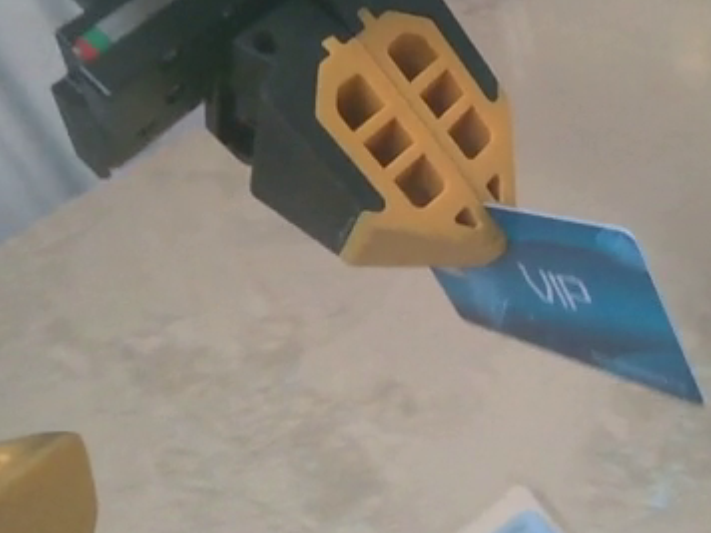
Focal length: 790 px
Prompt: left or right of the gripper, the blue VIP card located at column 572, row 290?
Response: Right

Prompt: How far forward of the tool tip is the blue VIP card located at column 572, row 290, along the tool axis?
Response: 3.4 in

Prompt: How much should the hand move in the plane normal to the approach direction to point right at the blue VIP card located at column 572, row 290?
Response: Right: 1.3 in, then down: 1.3 in

